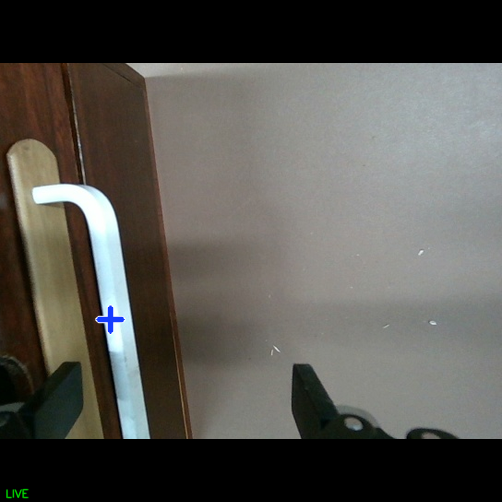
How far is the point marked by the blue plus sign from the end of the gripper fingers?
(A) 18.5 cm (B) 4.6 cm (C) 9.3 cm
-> B
